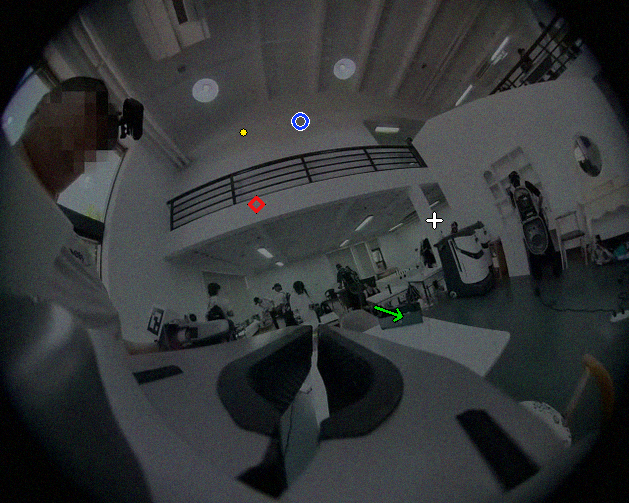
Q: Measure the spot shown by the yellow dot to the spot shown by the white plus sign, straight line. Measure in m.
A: 4.82
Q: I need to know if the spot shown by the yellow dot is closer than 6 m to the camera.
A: Yes
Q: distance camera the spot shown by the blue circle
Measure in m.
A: 3.02
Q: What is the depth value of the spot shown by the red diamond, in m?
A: 2.36
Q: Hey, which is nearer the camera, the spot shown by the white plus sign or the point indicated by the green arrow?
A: point indicated by the green arrow
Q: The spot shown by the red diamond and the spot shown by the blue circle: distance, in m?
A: 2.69
